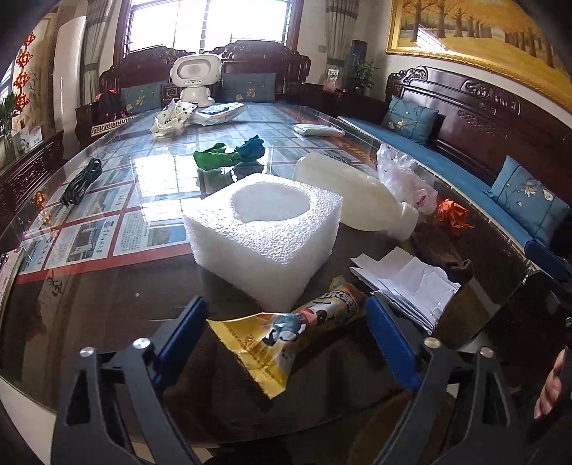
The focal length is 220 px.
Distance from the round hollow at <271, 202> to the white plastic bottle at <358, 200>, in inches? 3.5 in
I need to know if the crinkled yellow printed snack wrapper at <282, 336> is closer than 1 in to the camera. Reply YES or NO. NO
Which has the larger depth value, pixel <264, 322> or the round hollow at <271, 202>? the round hollow at <271, 202>
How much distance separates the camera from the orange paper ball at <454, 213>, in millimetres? 239 mm
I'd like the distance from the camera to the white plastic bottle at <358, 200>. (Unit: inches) 7.9 in
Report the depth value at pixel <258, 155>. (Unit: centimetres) 32.0 cm
